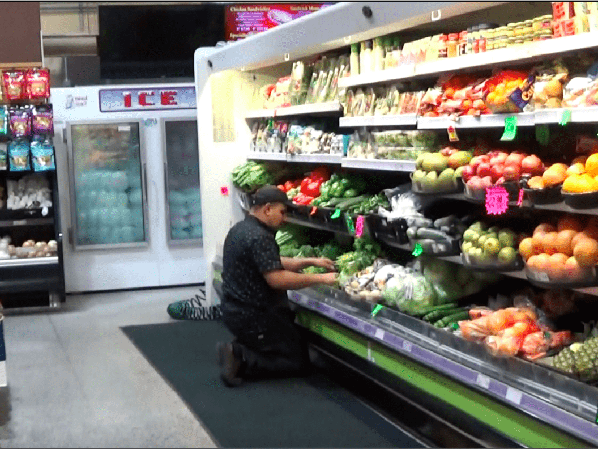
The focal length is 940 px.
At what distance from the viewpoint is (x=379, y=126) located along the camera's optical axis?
6.09 meters

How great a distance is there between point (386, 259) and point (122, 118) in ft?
17.5

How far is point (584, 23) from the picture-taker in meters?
3.79

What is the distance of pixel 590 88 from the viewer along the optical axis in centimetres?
369

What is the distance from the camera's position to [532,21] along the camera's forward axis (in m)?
4.21

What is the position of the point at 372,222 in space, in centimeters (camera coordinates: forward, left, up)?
(566, -45, 1)

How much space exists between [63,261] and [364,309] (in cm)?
518

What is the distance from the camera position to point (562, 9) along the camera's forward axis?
3.93 m

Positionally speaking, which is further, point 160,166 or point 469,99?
point 160,166

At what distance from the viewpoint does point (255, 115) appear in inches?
322

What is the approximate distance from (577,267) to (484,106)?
104cm

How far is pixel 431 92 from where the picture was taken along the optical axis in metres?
5.04

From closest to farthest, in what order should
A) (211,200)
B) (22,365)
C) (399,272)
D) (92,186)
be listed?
(399,272)
(22,365)
(211,200)
(92,186)

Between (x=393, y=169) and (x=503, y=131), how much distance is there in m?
0.66

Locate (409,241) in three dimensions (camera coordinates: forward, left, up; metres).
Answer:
(5.29, -0.62, -0.10)

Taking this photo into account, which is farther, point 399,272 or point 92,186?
point 92,186

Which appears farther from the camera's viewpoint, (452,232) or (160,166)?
(160,166)

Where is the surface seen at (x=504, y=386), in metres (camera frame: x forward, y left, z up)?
(3.96, -0.87, -0.69)

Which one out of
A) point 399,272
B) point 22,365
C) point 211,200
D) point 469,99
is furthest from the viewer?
point 211,200

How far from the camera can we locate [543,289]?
479 cm

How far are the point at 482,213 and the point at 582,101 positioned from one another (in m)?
1.46

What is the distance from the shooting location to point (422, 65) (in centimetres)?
501

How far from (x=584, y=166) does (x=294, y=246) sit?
4138mm
